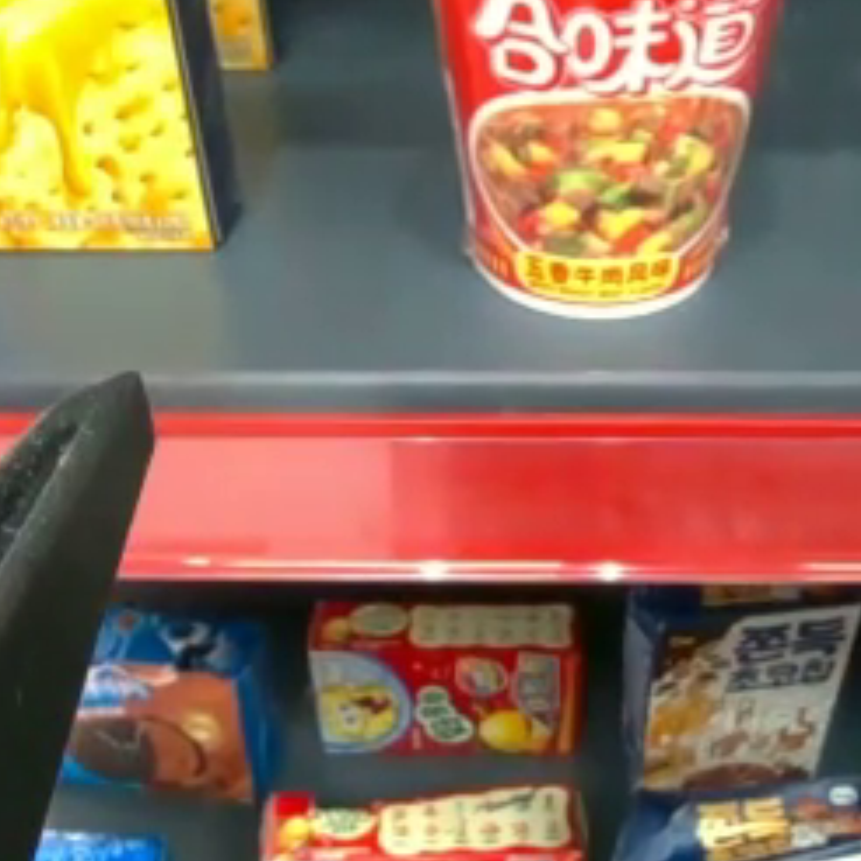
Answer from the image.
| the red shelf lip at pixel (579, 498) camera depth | 27.1 centimeters. |
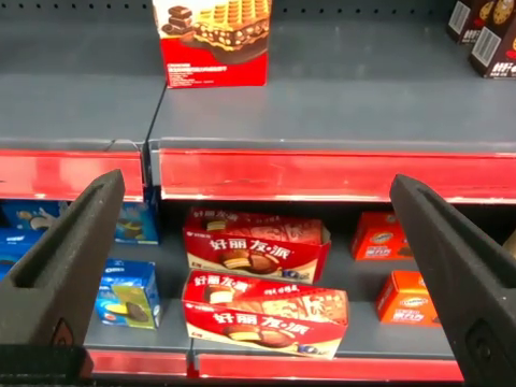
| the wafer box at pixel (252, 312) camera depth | 49.0 centimeters. |
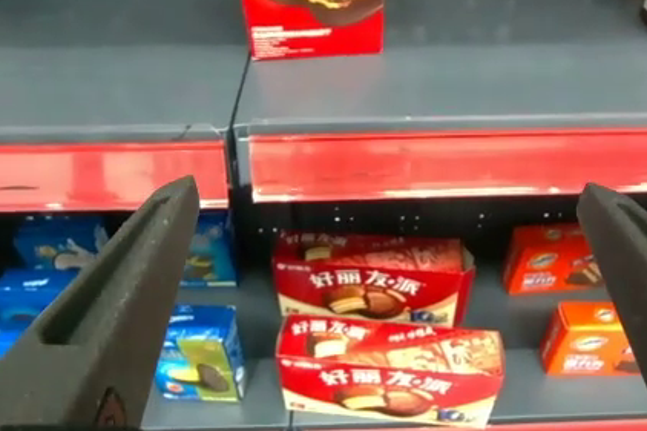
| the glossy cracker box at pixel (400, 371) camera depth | 51.2 centimeters. |
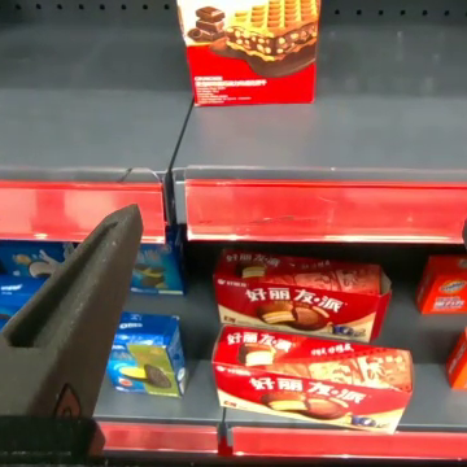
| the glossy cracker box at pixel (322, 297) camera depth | 58.4 centimeters. |
